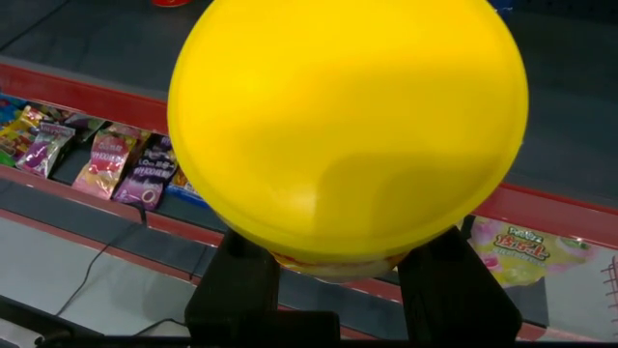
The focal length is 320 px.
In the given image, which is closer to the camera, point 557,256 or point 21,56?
point 21,56

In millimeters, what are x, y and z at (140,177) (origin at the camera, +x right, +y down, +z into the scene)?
(-402, 0, 766)

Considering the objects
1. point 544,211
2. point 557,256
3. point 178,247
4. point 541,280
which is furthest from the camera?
point 178,247

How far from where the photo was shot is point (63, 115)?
87.7 cm

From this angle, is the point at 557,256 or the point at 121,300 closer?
the point at 557,256

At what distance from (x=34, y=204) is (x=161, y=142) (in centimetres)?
74.7

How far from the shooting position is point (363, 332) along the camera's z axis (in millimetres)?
963

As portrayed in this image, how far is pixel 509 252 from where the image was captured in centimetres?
56.9

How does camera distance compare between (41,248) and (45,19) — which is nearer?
(45,19)

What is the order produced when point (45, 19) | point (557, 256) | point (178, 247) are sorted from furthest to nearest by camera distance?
point (178, 247), point (557, 256), point (45, 19)

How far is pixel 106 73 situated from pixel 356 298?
2.978 feet

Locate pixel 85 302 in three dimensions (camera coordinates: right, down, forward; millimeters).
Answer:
(-781, 439, 1120)

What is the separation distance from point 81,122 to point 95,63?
0.602 meters

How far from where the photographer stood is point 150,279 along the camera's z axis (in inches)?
45.01

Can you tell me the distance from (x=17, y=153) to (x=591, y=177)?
1135mm

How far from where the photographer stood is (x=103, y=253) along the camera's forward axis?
1.189m

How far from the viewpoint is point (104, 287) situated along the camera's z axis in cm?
113.9

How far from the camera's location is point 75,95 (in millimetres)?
374

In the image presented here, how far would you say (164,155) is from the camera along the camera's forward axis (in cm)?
79.9

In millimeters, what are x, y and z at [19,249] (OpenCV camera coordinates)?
(-1089, 273, 1207)

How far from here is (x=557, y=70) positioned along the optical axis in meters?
0.369

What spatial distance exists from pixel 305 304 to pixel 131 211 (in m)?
0.580

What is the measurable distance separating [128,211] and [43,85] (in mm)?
432
